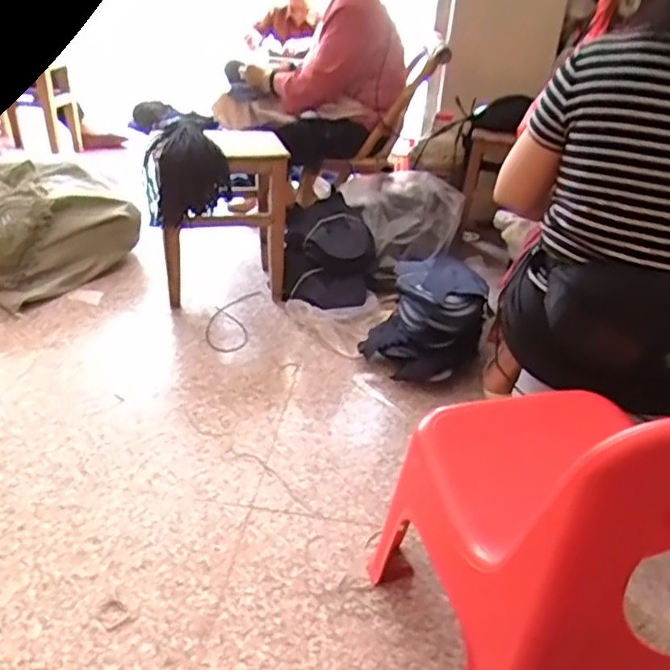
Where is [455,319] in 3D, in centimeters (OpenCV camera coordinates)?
(26.6, -3.5, 138.9)

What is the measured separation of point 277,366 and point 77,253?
73.6cm

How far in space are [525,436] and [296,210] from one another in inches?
49.06

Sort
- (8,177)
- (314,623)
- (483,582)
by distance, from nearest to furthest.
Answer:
1. (483,582)
2. (314,623)
3. (8,177)

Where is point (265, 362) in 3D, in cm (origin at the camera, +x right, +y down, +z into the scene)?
(-16.6, 6.7, 151.7)

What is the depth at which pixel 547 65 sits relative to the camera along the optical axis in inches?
95.32

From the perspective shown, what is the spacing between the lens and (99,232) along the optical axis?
6.049 ft

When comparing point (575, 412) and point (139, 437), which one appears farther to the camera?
point (139, 437)

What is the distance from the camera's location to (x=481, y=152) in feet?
7.074

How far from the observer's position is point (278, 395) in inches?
55.72

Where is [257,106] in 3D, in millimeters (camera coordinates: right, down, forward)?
(-268, -788, 2170)

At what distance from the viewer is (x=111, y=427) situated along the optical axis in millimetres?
1282

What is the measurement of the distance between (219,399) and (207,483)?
9.72 inches

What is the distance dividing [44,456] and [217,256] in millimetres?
923

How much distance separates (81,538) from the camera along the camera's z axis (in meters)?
1.053

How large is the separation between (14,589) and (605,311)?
3.297 ft

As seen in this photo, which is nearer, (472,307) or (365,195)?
(472,307)

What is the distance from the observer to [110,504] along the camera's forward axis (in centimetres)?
111.7

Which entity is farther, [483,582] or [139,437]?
[139,437]

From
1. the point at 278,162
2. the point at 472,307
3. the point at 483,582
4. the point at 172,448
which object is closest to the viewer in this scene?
the point at 483,582

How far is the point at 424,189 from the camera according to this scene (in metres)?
1.926

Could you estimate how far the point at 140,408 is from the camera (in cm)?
134.1

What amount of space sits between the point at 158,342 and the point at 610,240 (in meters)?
1.091
